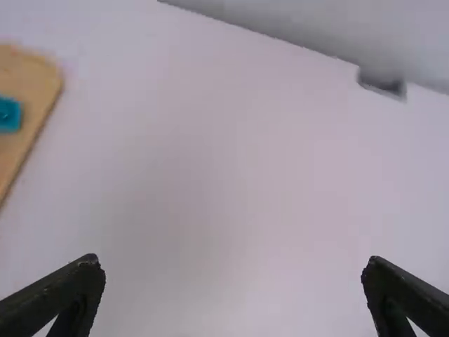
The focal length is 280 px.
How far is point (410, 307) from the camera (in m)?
0.071
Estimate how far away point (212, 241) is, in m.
0.279
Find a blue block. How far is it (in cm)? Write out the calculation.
Location: (8, 114)
Edge pixels: (11, 98), (11, 133)
Span in pixels = 133 - 98 = 35 px
True span ~ 3.5 cm
Distance = focal length * true span / span in pixels = 280 * 3.5 / 35 = 28.0 cm
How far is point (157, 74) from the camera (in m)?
0.314
